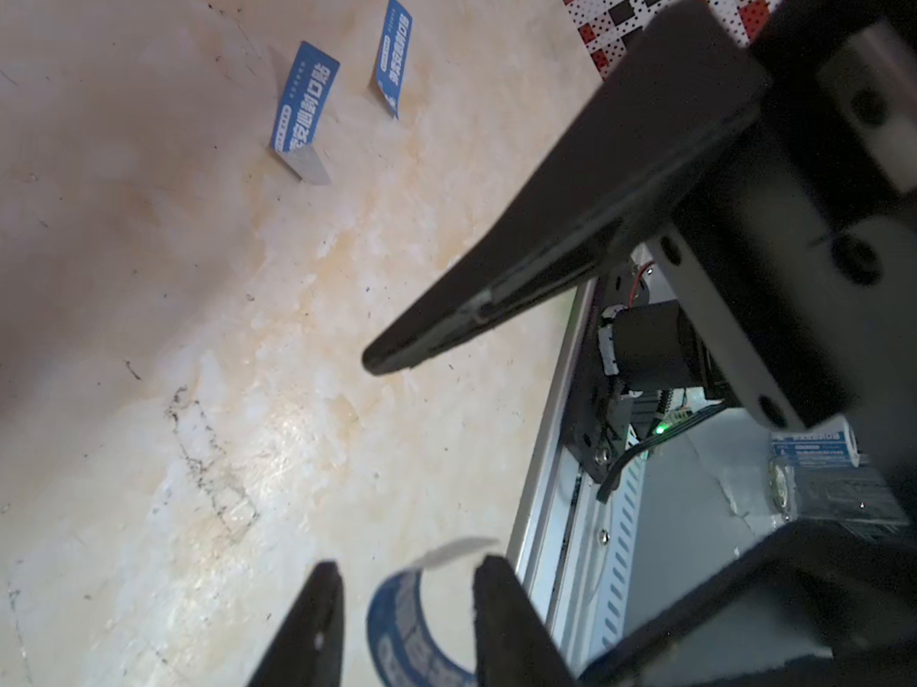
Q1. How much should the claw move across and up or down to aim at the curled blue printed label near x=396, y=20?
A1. left: 0.006m; up: 0.087m

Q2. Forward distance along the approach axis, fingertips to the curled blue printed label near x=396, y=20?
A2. around 0.293m

